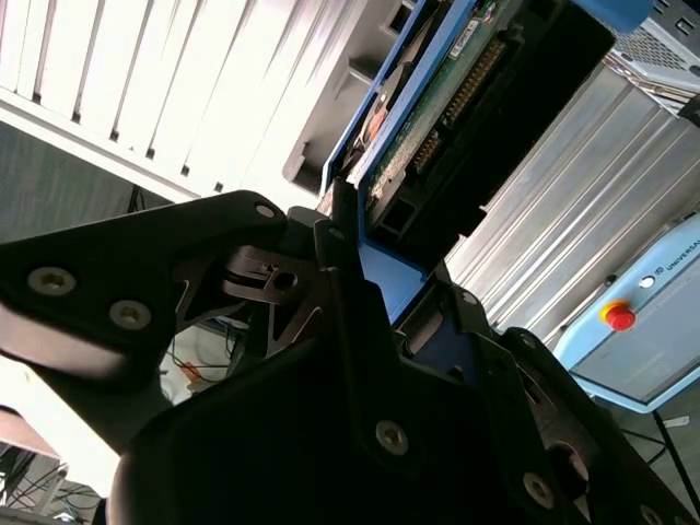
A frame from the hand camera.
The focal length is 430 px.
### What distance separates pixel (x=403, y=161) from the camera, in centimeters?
12.8 cm.

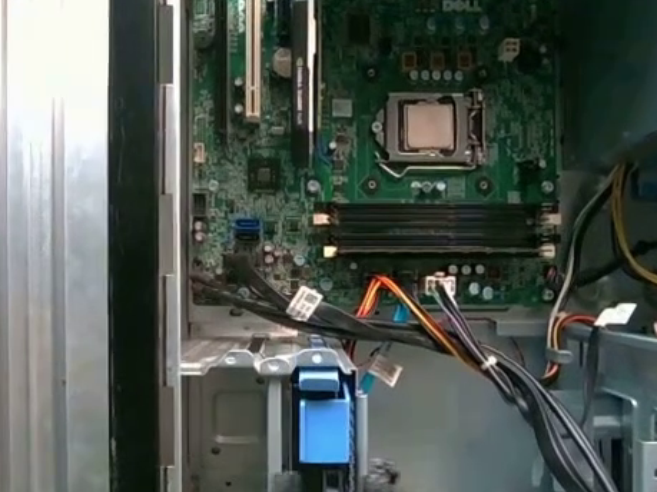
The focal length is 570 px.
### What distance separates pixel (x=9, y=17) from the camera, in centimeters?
38.8 cm.

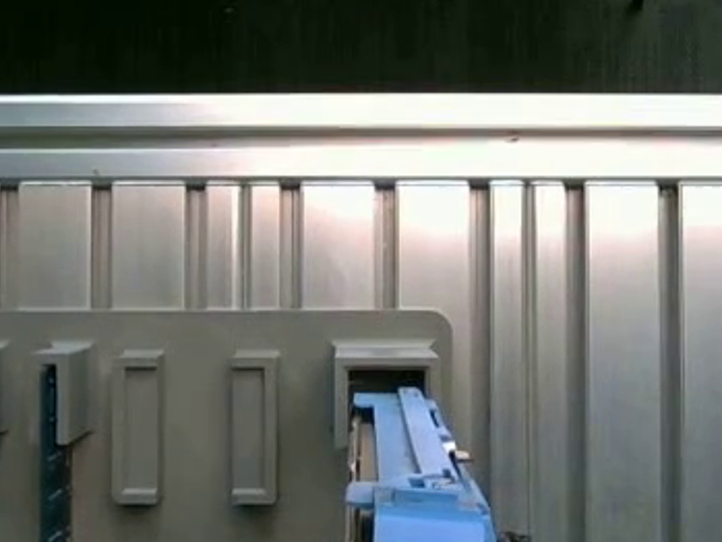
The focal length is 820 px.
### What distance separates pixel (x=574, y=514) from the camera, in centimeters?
34.3 cm.

